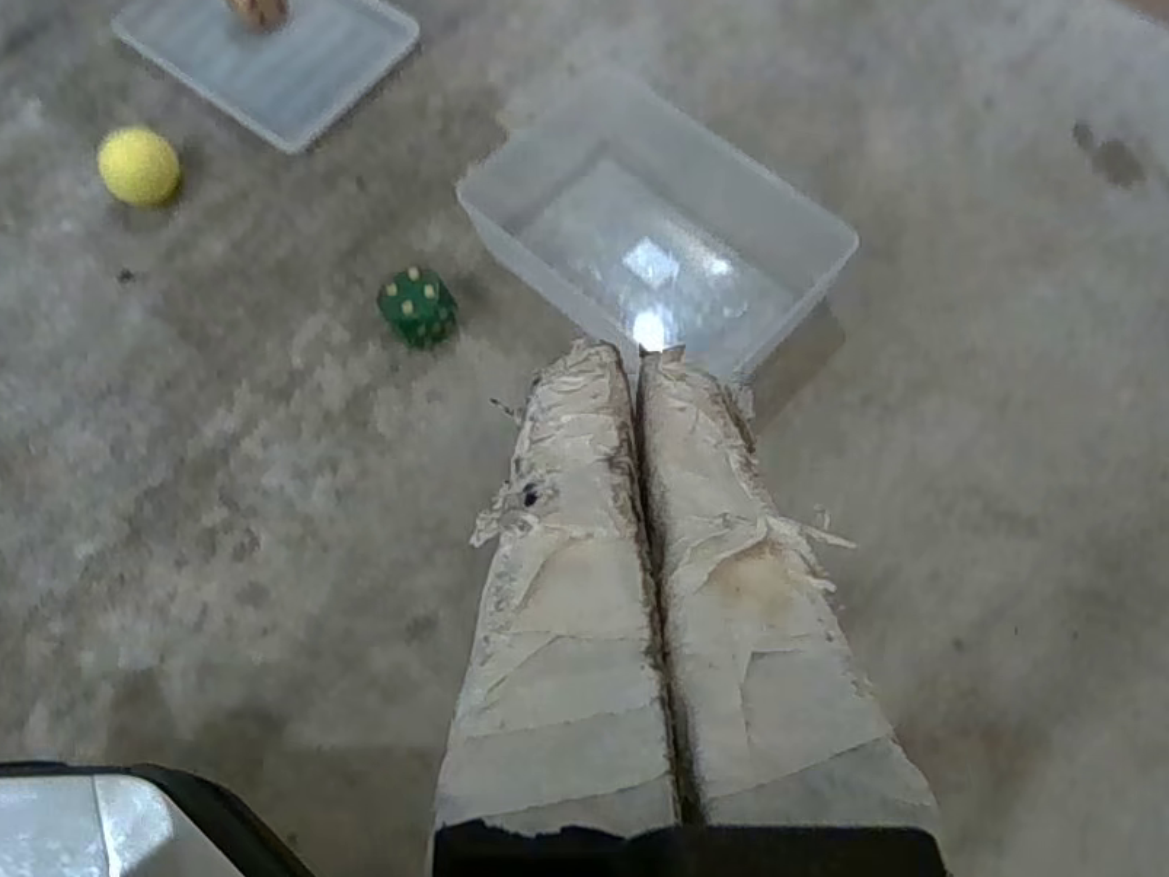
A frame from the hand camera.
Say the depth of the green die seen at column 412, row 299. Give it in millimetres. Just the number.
731
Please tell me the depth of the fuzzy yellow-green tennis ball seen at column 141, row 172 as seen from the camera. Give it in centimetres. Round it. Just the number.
81
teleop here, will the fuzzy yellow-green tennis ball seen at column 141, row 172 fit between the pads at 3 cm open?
no
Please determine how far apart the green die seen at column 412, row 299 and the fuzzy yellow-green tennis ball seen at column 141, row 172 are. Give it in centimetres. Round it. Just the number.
29
